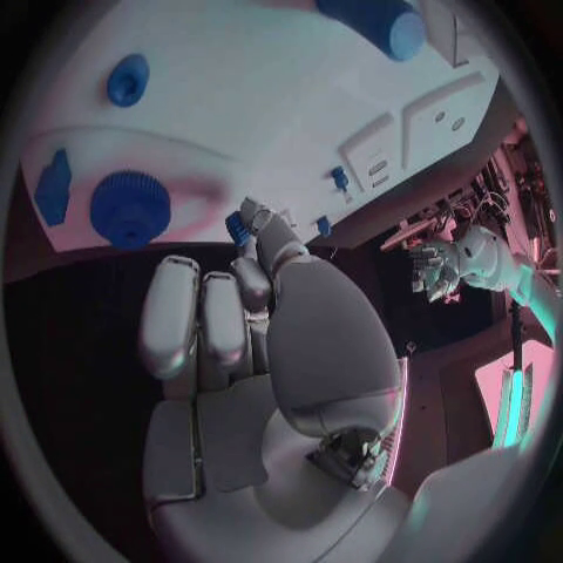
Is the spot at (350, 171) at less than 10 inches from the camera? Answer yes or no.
Yes

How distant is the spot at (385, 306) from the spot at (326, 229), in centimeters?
259.8 centimeters

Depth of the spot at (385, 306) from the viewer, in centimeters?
219.4 centimeters

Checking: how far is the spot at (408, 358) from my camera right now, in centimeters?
196.8 centimeters

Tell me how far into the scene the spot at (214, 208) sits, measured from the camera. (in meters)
0.132 meters

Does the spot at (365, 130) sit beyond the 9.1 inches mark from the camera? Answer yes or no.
No

